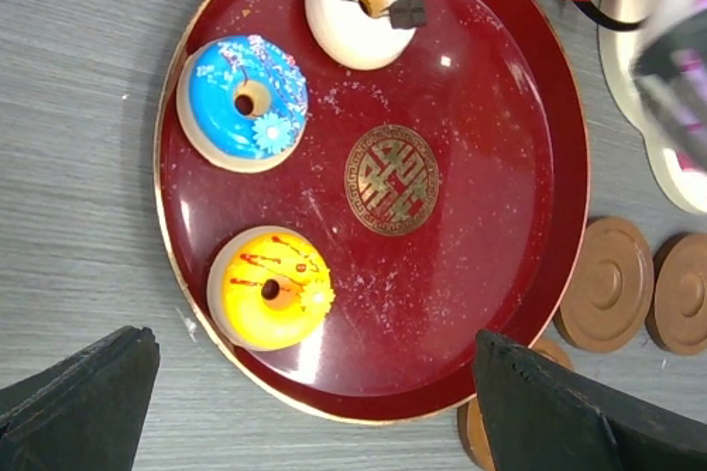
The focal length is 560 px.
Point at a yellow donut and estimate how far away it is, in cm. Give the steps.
Pixel: (271, 294)
Endpoints: (221, 328), (315, 249)
Span in the image = √((315 - 221)² + (328 - 249)²) = 123 px
Actual span ≈ 6.5 cm
Depth = focal length · actual span / span in the image = 560 · 6.5 / 123 = 29.6 cm
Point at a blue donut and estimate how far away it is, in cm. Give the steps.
Pixel: (233, 64)
Endpoints: (247, 35), (247, 158)
Span in the image = 158 - 35 = 123 px
Actual span ≈ 6.0 cm
Depth = focal length · actual span / span in the image = 560 · 6.0 / 123 = 27.3 cm
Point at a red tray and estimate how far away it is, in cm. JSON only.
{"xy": [481, 85], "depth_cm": 37.4}
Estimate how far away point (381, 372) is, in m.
0.362
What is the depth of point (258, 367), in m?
0.316
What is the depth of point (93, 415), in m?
0.110
